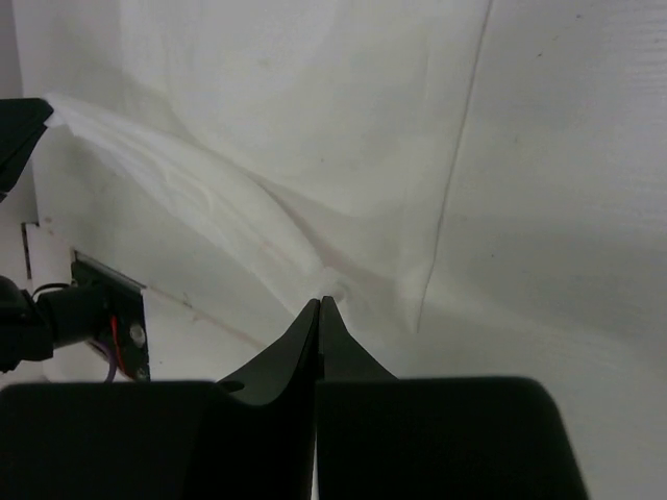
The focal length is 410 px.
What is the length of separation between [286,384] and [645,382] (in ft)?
0.507

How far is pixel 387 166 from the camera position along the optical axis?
21.4cm

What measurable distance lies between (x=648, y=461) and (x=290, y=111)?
24.4 centimetres

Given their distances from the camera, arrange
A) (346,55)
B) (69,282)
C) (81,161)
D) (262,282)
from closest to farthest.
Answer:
(346,55) < (262,282) < (81,161) < (69,282)

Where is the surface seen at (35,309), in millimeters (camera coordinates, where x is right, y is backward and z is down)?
(-292, -395, 55)

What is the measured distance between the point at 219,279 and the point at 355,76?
19.0 cm

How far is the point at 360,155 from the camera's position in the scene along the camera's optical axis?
0.223 meters

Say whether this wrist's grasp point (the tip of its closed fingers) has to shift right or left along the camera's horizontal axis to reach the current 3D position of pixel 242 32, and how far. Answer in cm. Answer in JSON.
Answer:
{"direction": "left", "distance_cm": 5.6}

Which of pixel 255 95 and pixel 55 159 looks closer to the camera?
pixel 255 95

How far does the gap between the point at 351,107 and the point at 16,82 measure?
60.0cm

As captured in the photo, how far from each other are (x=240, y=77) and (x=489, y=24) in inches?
6.52

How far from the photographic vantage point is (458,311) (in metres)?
0.202

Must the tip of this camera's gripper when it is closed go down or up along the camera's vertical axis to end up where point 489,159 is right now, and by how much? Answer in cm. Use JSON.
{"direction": "up", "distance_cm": 6.1}

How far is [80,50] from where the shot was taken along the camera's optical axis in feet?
1.387

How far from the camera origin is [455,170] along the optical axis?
191 millimetres

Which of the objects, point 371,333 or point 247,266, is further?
point 247,266

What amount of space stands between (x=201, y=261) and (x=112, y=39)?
0.232 metres

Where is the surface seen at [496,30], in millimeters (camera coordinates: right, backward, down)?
(68, -170, -93)

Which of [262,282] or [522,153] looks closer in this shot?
[522,153]

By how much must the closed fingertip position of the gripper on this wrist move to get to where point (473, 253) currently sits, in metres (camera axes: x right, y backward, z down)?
(0.070, -0.043, -0.019)

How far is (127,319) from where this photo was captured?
43.7 cm

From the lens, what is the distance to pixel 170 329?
38.8 centimetres

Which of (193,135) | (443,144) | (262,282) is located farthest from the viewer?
(193,135)

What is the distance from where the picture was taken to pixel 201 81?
301 millimetres

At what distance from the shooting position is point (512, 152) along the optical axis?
0.174 meters

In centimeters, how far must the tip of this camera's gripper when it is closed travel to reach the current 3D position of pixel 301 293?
12.2

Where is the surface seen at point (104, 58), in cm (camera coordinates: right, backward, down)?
(-22.3, -39.3, -18.9)
